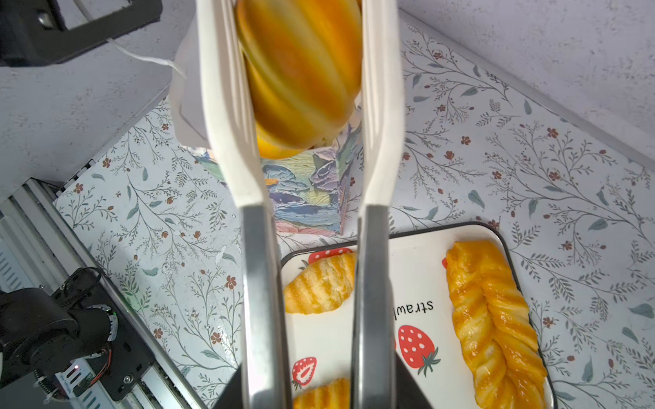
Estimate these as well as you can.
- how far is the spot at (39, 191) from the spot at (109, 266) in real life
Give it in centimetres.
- 21.2 cm.
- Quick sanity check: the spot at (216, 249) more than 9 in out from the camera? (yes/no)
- Yes.
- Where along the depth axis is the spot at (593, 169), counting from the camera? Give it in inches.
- 17.2 in.
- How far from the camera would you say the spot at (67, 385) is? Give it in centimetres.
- 38.9 cm.
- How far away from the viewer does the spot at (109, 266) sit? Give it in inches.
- 17.1 in.
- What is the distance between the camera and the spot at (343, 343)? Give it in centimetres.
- 38.3 cm.
